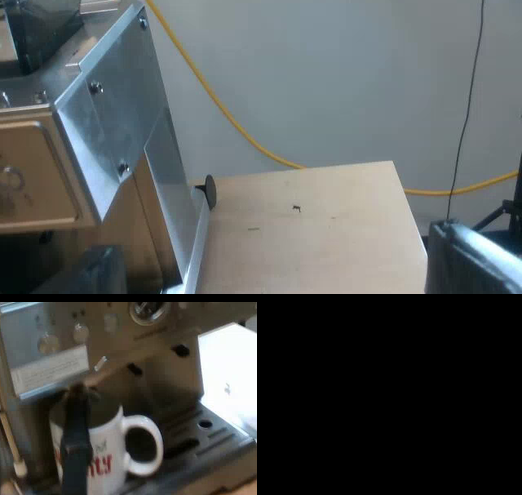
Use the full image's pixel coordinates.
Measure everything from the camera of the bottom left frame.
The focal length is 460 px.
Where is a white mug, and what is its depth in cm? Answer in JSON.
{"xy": [110, 451], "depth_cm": 49.2}
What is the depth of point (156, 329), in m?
0.443
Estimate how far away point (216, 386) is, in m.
0.793
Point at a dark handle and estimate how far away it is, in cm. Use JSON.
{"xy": [74, 440], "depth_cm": 38.5}
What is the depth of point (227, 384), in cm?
79.6
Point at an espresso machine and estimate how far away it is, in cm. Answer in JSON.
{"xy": [101, 318], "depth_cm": 40.3}
